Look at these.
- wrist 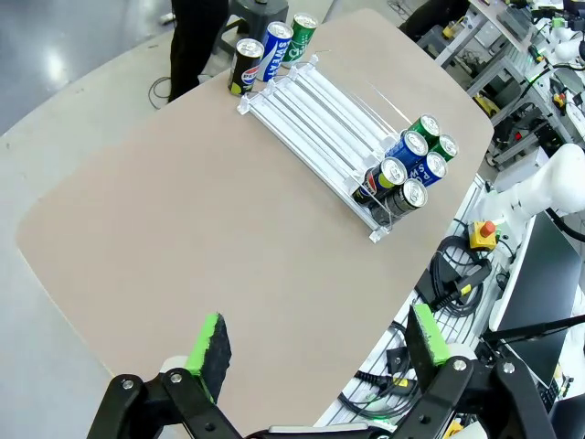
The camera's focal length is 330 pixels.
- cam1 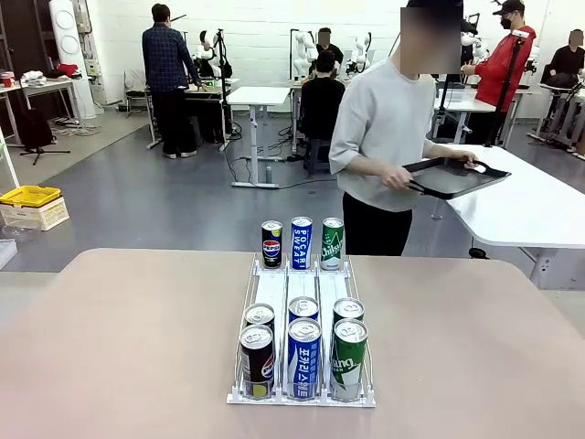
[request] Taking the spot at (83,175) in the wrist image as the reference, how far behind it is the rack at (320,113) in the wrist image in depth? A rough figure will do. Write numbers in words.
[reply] one hundred ninety-one millimetres
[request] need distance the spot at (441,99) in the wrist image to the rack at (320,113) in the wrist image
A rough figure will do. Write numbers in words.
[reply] four hundred fifty-one millimetres
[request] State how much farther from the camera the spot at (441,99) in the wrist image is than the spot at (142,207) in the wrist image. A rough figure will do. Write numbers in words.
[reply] three hundred sixty millimetres
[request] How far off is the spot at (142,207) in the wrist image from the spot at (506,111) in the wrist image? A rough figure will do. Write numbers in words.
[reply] two thousand two hundred seventy-five millimetres
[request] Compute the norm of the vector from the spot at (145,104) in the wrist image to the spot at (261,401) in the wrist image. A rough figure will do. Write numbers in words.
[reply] one thousand five hundred sixty-three millimetres
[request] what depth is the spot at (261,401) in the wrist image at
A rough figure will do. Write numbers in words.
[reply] four hundred seventy-three millimetres
